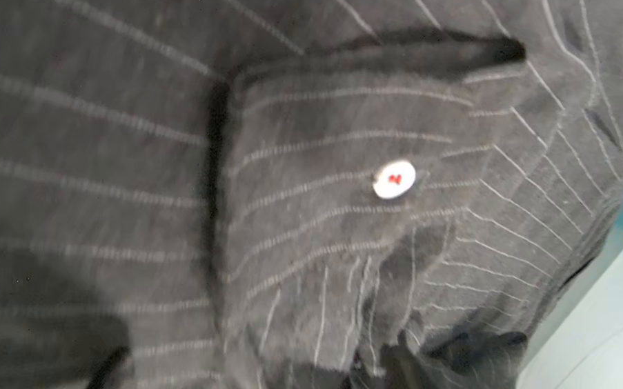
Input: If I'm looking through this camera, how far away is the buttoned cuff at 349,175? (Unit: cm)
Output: Roughly 11.3 cm.
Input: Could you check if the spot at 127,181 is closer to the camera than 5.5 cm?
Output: no
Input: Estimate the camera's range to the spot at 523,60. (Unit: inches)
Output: Looks like 5.2 in.
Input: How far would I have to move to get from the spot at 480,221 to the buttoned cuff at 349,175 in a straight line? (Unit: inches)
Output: ~4.2 in
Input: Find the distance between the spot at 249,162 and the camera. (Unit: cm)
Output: The depth is 8.8 cm.
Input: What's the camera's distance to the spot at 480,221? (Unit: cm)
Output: Estimated at 20.1 cm.
